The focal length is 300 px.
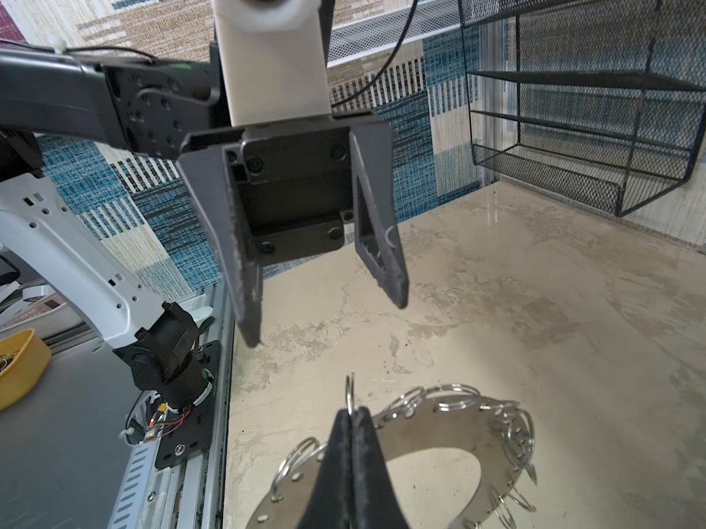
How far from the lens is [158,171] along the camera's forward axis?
59.9 cm

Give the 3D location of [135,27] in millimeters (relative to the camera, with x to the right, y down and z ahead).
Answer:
(-367, -374, 493)

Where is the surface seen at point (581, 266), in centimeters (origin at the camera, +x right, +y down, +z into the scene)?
(35.7, 0.3, 46.7)

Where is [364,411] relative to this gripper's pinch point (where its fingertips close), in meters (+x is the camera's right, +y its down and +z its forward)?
(0.005, -0.007, -0.004)

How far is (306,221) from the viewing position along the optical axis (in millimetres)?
170

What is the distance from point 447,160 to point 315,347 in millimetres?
564

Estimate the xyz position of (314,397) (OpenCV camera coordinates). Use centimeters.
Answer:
(-5.4, 17.2, 41.3)

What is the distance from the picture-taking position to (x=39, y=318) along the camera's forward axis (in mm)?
694

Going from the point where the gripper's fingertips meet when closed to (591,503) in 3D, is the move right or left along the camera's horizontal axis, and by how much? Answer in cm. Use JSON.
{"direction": "right", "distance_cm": 20.6}

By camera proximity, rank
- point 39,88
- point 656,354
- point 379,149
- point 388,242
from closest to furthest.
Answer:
1. point 388,242
2. point 379,149
3. point 39,88
4. point 656,354

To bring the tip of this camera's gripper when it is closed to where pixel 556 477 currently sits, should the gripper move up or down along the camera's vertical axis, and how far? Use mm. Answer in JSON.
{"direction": "down", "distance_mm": 135}

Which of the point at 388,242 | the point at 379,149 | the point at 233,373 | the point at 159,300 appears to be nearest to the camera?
the point at 388,242

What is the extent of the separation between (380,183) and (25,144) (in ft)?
1.32

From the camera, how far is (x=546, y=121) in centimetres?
57.5

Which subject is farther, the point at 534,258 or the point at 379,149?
the point at 534,258

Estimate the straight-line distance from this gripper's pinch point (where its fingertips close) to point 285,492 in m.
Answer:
0.06

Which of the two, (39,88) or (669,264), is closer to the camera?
(39,88)

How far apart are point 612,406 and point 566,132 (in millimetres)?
486

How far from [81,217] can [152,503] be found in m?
0.53

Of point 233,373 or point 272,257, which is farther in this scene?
point 233,373

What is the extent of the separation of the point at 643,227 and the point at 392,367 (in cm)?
47.9

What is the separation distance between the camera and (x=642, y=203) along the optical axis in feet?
1.39

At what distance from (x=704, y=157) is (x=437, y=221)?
0.41 metres

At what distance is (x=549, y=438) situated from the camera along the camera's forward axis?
0.30 m

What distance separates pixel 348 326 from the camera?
19.74 inches

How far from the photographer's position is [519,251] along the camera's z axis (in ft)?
1.75

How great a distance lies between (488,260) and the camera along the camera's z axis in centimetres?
53.8
